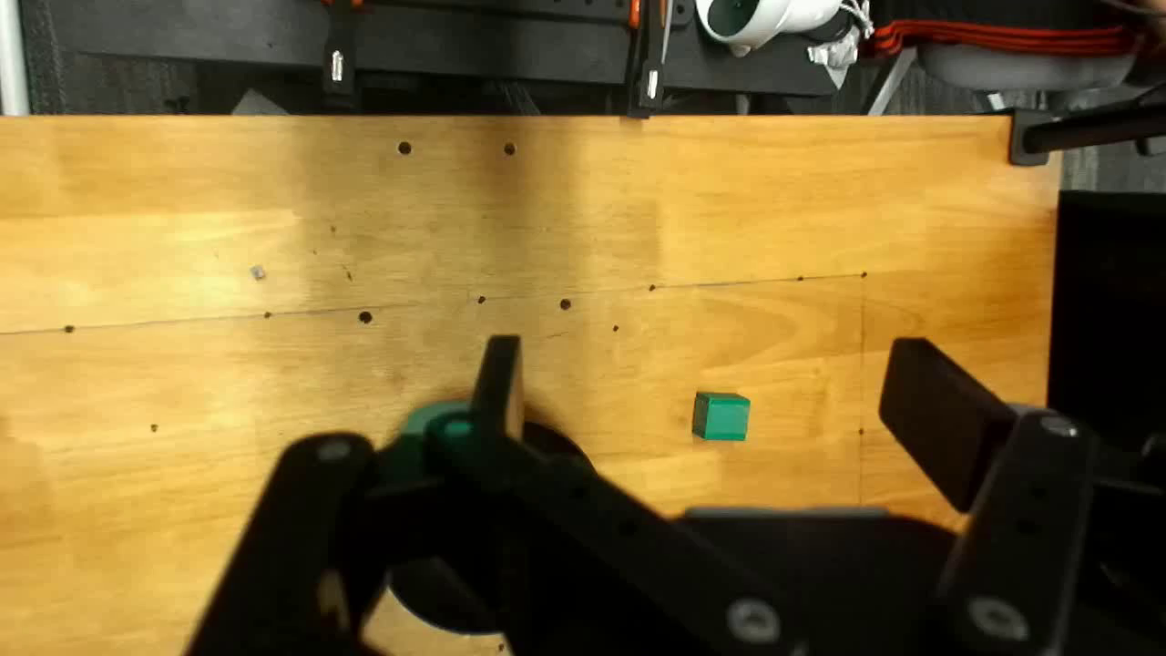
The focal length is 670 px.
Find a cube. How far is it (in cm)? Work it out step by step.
Position in the image: (722, 417)
Opposite edges: (693, 415), (748, 419)
Apparent size = √((748 - 693)² + (419 - 415)²) = 55 px
Real size ≈ 5.3 cm
Distance = focal length · real size / apparent size = 670 · 5.3 / 55 = 64.6 cm
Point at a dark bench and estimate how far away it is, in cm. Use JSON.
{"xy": [510, 46], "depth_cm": 57.5}
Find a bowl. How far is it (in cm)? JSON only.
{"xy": [443, 596], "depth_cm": 49.9}
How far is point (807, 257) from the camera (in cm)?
66.1
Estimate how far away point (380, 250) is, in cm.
55.6
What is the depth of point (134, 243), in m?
0.509
